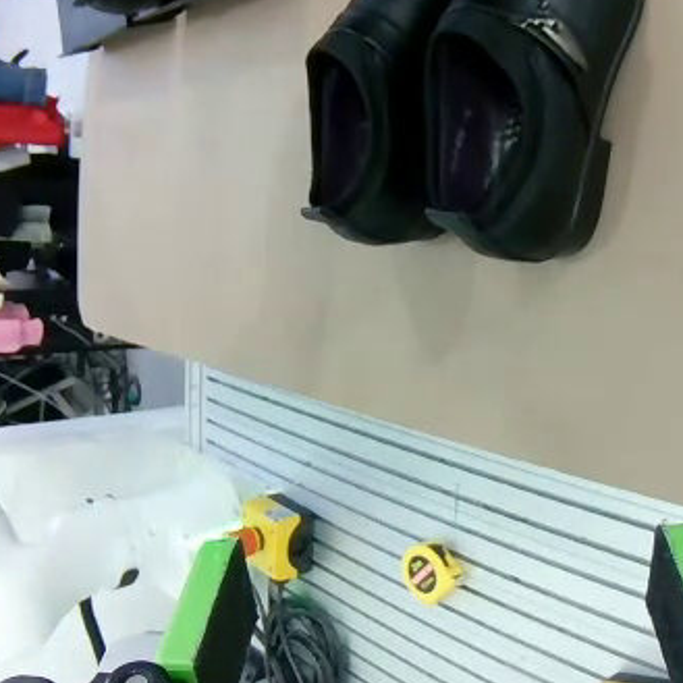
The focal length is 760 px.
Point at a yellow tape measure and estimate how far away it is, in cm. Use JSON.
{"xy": [430, 571], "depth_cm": 71.5}
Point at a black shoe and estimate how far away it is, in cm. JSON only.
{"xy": [528, 48], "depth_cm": 36.1}
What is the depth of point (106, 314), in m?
0.91
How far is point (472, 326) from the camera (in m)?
0.50
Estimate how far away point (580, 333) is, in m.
0.45
